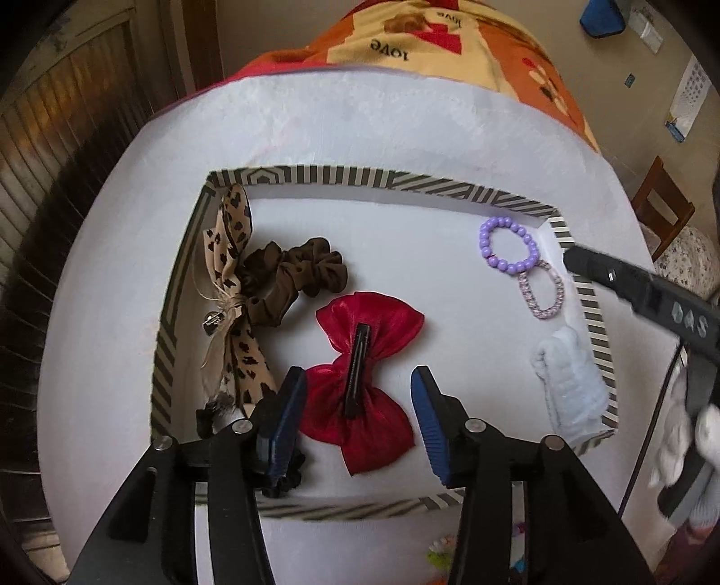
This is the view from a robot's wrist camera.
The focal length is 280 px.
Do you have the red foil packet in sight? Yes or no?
no
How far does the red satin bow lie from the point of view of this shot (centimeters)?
16.4
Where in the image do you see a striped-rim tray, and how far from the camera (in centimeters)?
(360, 173), 19.8 cm
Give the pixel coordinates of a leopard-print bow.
(231, 252)
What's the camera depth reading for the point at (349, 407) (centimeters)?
14.2
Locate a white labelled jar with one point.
not in frame
